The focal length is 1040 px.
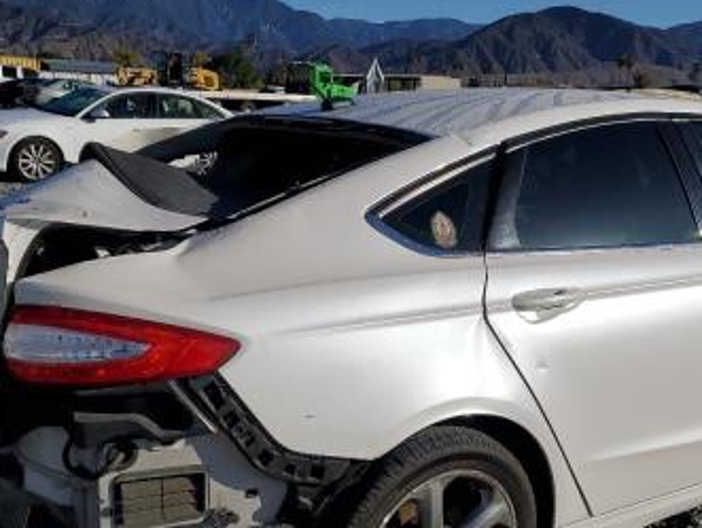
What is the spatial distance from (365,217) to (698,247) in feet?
4.03

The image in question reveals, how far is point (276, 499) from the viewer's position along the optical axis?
245 cm

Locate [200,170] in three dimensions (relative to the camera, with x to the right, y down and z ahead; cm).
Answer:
(-53, -33, 383)

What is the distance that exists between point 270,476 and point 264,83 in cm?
7735

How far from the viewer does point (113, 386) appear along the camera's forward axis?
2335 mm

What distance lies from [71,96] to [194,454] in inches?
558

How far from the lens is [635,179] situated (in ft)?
10.9

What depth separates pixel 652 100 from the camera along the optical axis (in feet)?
11.6

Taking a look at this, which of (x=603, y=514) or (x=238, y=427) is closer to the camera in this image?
(x=238, y=427)

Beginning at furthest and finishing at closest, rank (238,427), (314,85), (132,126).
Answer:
1. (314,85)
2. (132,126)
3. (238,427)

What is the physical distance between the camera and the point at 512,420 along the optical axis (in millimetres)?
2750

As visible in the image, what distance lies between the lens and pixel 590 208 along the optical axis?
3.17 metres

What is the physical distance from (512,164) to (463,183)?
7.9 inches

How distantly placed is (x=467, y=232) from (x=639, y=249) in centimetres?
64

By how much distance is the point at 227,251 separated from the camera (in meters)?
2.56

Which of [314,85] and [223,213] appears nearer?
[223,213]

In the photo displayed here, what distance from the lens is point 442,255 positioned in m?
2.78

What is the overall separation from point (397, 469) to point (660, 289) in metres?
1.11

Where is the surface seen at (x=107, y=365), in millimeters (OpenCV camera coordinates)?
(-538, 227, 2339)

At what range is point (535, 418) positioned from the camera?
279 centimetres

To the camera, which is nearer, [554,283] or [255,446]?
[255,446]

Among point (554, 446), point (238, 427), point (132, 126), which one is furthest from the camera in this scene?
point (132, 126)

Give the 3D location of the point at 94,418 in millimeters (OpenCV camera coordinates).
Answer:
(-562, 342, 2315)
